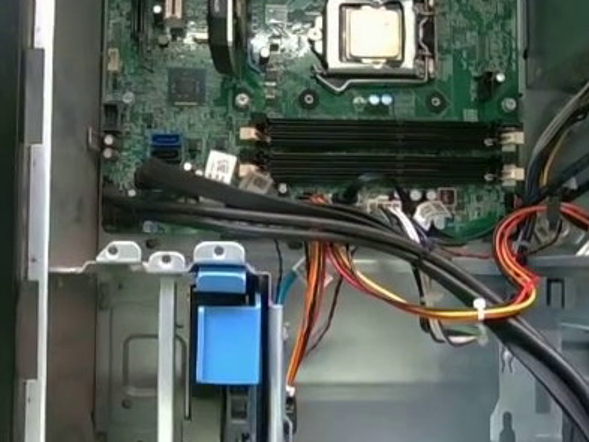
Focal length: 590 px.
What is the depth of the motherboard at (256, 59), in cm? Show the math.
Physical span ≈ 24.4 cm
Endpoints: (104, 59), (517, 59)
Span in the image = 517 − 104 = 413 px
Distance = focal length × physical span ÷ span in the image = 590 × 24.4 ÷ 413 = 34.9 cm
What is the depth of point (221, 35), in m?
0.280
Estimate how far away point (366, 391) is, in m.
0.356
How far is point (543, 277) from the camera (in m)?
0.320
